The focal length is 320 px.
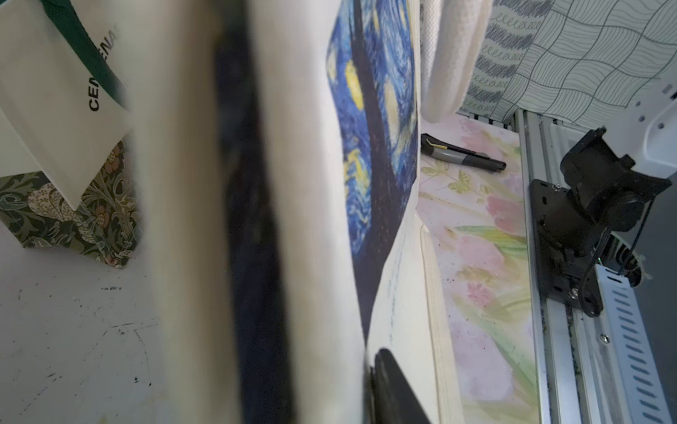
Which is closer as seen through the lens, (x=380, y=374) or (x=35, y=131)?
(x=380, y=374)

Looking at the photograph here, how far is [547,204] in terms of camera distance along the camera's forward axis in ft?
1.635

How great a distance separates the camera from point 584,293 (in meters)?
0.412

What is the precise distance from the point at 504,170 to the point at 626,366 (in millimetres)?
285

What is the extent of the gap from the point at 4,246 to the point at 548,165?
77.6 cm

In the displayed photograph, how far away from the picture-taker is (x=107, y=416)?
0.281 m

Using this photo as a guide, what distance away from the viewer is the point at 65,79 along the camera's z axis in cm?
25.6

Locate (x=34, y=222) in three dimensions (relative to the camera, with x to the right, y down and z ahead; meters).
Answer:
(-0.326, 0.010, 0.336)

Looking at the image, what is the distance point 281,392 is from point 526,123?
718mm

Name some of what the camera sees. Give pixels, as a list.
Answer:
- fabric [297, 157]

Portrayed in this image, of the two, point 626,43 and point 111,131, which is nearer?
point 111,131

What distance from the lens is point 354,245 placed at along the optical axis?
8.5 cm

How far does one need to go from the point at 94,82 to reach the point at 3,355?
9.76 inches

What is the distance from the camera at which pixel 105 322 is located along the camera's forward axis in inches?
12.65

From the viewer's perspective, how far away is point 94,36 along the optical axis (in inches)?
10.98

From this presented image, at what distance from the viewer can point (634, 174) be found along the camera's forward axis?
330 millimetres

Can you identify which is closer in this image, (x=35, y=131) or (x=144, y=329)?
(x=35, y=131)

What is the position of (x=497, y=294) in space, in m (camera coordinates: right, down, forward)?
(0.194, 0.093, 0.410)
